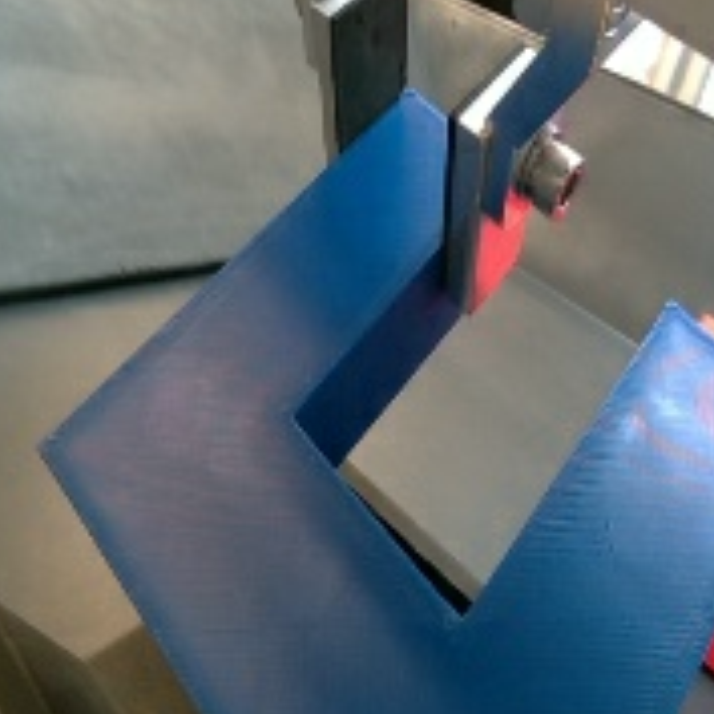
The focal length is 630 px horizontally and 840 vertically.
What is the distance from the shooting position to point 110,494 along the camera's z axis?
0.157 metres

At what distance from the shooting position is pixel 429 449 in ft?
0.958

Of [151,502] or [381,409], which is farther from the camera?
[381,409]

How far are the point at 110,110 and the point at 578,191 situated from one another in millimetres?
385

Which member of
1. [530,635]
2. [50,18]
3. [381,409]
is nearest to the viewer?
[530,635]

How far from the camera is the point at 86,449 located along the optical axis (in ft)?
0.533

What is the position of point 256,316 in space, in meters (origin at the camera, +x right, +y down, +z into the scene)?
(-0.028, -0.008, 0.177)

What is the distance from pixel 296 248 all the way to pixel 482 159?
61mm

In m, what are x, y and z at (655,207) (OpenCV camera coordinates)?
(0.247, -0.093, 0.506)

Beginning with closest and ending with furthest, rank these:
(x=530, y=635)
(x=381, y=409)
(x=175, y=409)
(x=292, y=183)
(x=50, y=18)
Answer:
(x=530, y=635), (x=175, y=409), (x=381, y=409), (x=50, y=18), (x=292, y=183)

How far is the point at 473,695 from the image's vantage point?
0.131 m

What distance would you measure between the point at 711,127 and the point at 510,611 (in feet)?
1.517

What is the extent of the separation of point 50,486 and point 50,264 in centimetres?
10.6

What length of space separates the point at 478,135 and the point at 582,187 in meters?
0.426

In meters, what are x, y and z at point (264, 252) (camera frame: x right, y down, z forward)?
(-0.027, -0.023, 0.188)

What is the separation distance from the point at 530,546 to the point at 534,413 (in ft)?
0.729

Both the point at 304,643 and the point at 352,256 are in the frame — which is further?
the point at 352,256

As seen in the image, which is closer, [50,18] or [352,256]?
[352,256]

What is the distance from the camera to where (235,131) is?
38.8cm

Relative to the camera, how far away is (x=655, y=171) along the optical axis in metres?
0.506

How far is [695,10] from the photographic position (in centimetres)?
8.4

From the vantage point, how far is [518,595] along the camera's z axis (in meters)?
0.140

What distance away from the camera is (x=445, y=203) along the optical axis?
17.3cm
